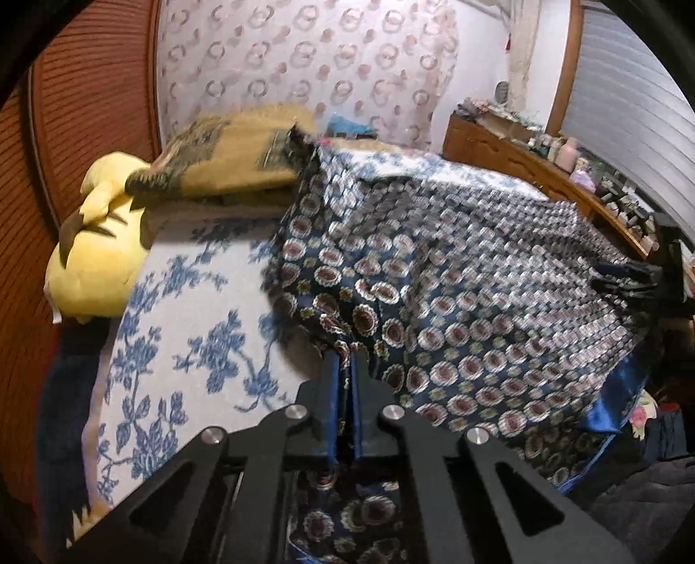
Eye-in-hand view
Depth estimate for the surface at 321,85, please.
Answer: It's roughly 157.7 cm from the lens.
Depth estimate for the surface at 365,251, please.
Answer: It's roughly 18.8 cm from the lens.
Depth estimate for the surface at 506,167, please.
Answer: It's roughly 142.0 cm from the lens.
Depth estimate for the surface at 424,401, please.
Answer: It's roughly 13.3 cm from the lens.
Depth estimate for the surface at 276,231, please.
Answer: It's roughly 21.8 cm from the lens.
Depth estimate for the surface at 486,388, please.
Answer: It's roughly 13.7 cm from the lens.
